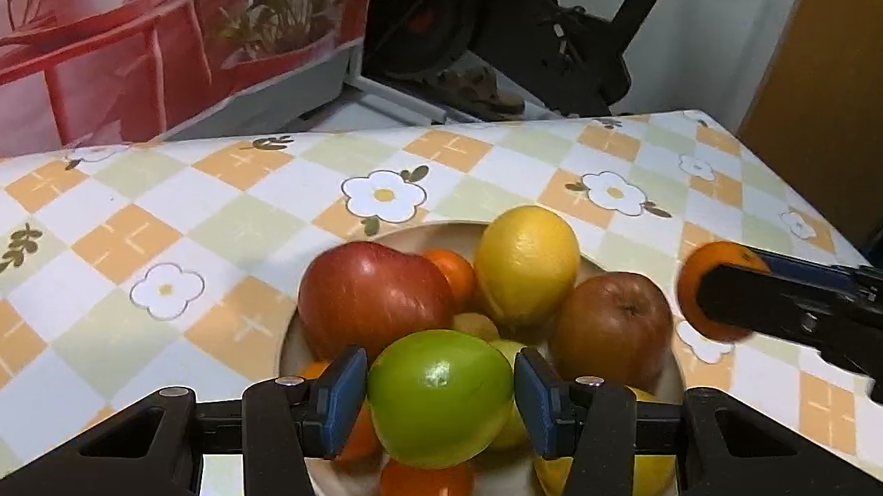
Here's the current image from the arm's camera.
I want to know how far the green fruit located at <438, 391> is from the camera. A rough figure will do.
142 mm
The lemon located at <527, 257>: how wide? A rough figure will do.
53 mm
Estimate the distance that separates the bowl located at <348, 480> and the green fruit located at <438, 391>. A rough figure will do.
80 mm
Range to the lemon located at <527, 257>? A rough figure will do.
250 mm
